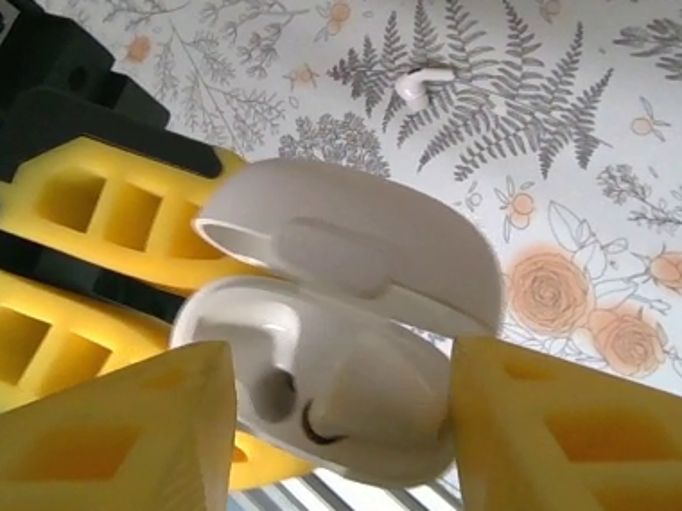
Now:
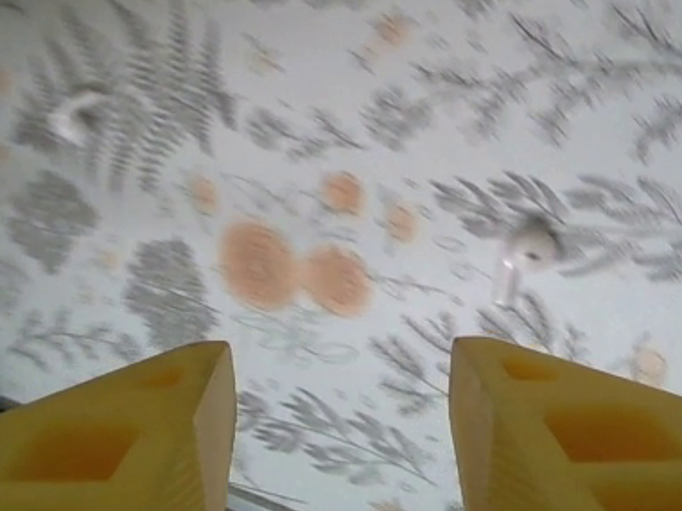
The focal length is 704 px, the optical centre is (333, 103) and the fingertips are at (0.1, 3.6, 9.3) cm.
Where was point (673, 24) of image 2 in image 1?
out of view
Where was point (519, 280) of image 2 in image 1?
out of view
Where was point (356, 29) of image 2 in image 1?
out of view
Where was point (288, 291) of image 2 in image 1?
[568, 325]
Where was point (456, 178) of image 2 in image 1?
out of view
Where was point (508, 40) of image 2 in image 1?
out of view
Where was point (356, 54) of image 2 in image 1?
out of view
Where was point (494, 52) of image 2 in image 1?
out of view
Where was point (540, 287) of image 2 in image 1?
out of view
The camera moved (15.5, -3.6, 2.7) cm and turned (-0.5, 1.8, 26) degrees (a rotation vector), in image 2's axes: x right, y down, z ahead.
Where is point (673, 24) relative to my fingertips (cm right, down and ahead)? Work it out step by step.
In image 1: out of view, so can't triangulate
Depth: about 21.9 cm
Right of the camera = (x - centre x) * depth / focal length = (673 - 333) * 21.9 / 704 = 10.6 cm
Down from the camera = (y - centre y) * depth / focal length = (24 - 103) * 21.9 / 704 = -2.5 cm
Offset = (right, down, depth) - fingertips = (10.6, -2.5, 21.9) - (0.1, 3.6, 9.3) = (10.5, -6.1, 12.6) cm
Between the fingers? no
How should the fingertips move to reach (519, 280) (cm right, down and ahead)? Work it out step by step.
In image 1: out of view, so can't triangulate
Depth: about 25.3 cm
Right of the camera = (x - centre x) * depth / focal length = (519 - 333) * 25.3 / 704 = 6.7 cm
Down from the camera = (y - centre y) * depth / focal length = (280 - 103) * 25.3 / 704 = 6.4 cm
Offset = (right, down, depth) - fingertips = (6.7, 6.4, 25.3) - (0.1, 3.6, 9.3) = (6.6, 2.8, 16.0) cm
Between the fingers? no
